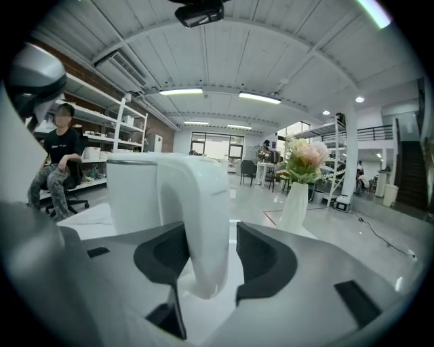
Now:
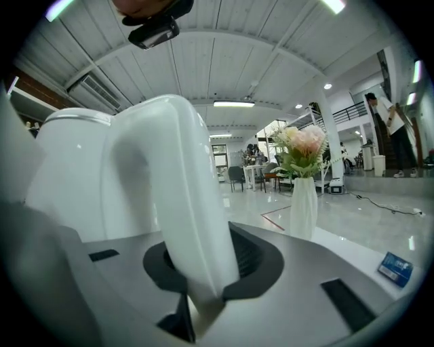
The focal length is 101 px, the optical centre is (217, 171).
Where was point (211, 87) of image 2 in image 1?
[240, 77]
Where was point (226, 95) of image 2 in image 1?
[254, 87]
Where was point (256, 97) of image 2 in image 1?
[284, 95]
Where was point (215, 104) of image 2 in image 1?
[240, 95]
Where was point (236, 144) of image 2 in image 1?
[254, 138]
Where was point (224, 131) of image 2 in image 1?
[245, 123]
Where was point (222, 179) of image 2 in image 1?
[233, 171]
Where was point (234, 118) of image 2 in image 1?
[257, 111]
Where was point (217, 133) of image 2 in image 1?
[237, 124]
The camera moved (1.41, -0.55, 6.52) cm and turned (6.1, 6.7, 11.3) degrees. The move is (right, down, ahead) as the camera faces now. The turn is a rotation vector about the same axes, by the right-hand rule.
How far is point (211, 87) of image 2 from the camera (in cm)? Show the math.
Same point in image 1: (240, 77)
Lens distortion: too large to triangulate
Depth: about 233.5 cm
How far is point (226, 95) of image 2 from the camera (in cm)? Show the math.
Same point in image 1: (254, 87)
Lens distortion: too large to triangulate
Depth: about 268.7 cm
